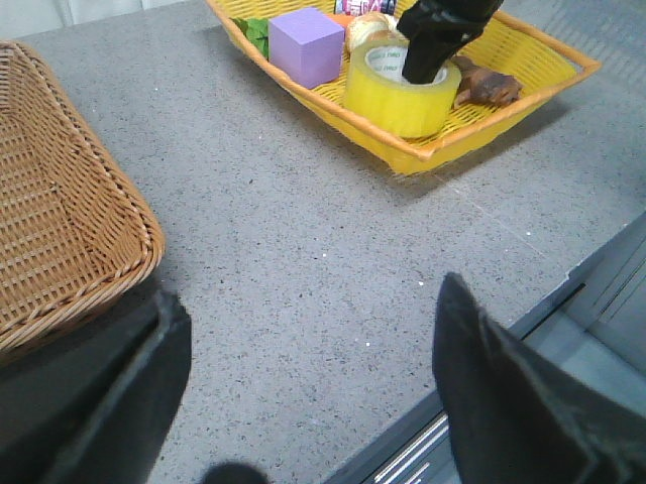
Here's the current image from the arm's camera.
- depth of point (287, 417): 0.311 m
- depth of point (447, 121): 0.524 m
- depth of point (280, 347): 0.345 m
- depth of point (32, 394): 0.070 m
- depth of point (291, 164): 0.482 m
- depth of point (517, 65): 0.578 m
